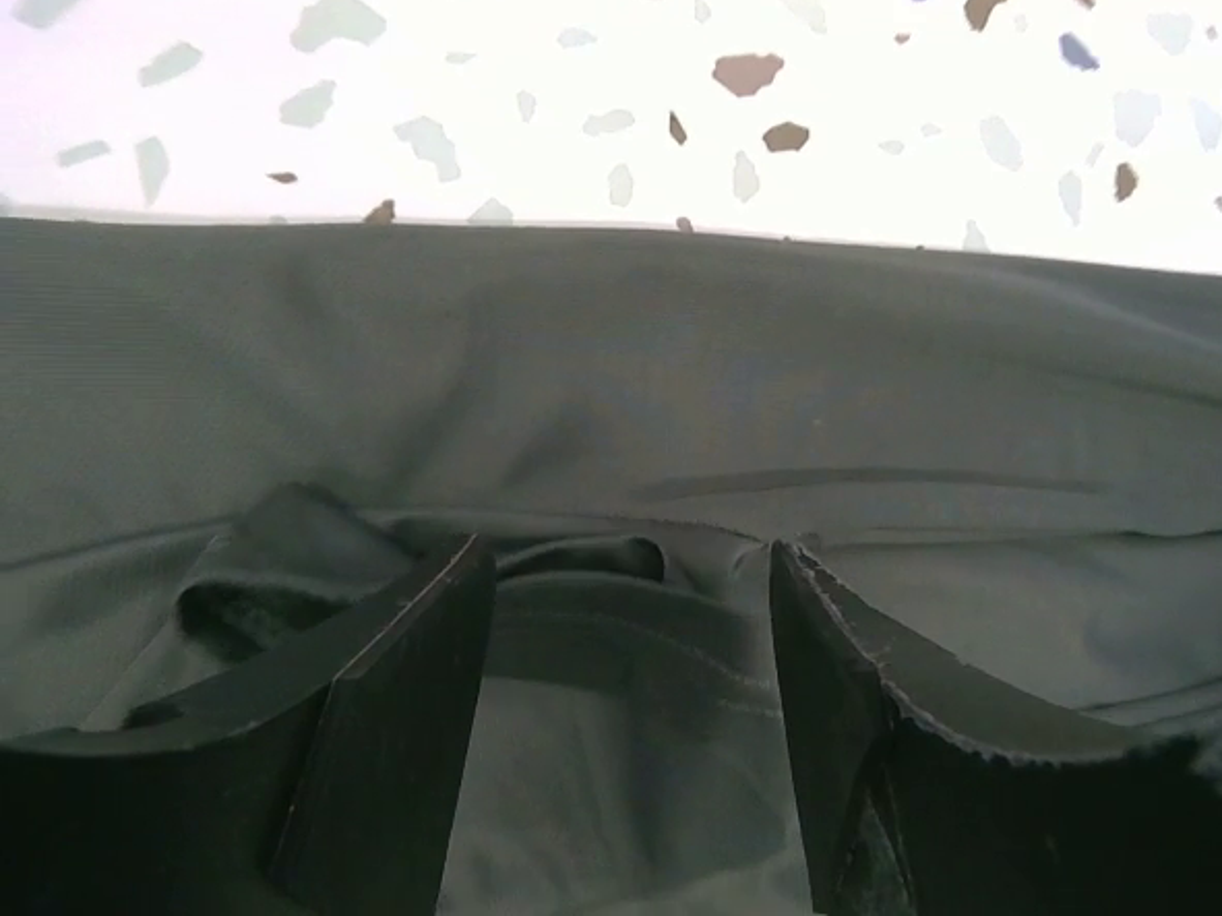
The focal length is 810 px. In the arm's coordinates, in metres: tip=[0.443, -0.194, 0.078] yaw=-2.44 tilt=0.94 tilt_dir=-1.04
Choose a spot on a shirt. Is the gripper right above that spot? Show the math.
Shirt: at (623, 338)
Going straight down, the gripper lands at: (597, 545)
Offset right in the picture ≈ 0.009 m
Offset up in the picture ≈ 0.051 m
Picture right, in the arm's axes = (cos(yaw), sin(yaw)) = (cos(-2.44), sin(-2.44)) = (-0.764, -0.645)
Picture up, in the arm's axes = (-sin(yaw), cos(yaw)) = (0.645, -0.764)
Move = offset right × picture right + offset up × picture up = 0.009 × (-0.764, -0.645) + 0.051 × (0.645, -0.764) = (0.026, -0.045) m
Target = tip + move = (0.443, -0.194) + (0.026, -0.045) = (0.469, -0.239) m
Length of the move = √(0.026² + (-0.045)²) = 0.052 m
Lined up (within 0.02 m)? 0.052 ≥ 0.02, so no
